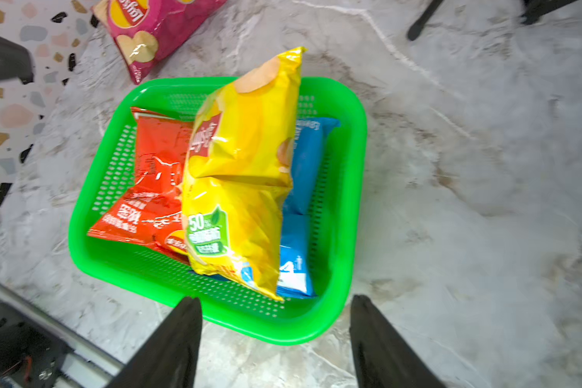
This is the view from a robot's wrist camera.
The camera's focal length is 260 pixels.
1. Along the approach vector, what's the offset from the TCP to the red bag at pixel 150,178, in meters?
0.244 meters.
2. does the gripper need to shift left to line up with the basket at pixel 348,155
No.
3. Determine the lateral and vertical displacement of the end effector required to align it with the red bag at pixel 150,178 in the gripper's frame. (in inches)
Left 6.8 inches, then down 3.6 inches.
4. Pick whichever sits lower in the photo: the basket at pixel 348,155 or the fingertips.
The fingertips.
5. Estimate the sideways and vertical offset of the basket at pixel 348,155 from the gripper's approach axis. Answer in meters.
Right 0.074 meters, then down 0.030 meters.
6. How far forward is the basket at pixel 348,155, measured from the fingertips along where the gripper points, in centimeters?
18.4 centimeters.
